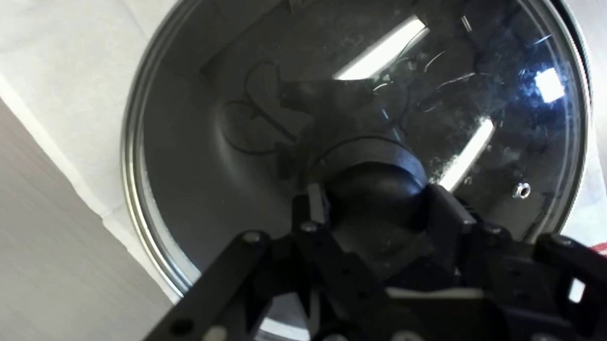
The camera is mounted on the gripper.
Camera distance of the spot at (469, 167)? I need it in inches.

8.2 in

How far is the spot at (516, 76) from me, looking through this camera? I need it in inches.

7.9 in

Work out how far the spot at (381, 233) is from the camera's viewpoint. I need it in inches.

6.2 in

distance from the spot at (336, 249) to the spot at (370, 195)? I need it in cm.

5.0 cm

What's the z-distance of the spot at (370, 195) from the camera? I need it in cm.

15.5 cm

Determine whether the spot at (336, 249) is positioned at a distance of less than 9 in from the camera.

yes

